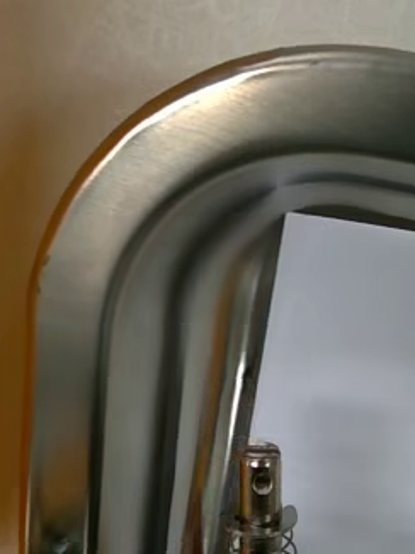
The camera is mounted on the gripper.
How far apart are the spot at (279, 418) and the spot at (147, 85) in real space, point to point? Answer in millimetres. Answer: 60 millimeters
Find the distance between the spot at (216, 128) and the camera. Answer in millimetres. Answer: The spot at (216, 128) sits about 78 millimeters away.
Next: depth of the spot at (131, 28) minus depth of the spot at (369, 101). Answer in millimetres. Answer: Around 33 millimeters deeper.
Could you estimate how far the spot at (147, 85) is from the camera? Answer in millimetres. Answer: Depth: 108 millimeters.
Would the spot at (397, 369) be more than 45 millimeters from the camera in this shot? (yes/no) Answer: yes
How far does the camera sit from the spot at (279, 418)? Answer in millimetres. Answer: Estimated at 117 millimeters.
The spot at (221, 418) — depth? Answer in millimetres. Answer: It's about 116 millimeters away.
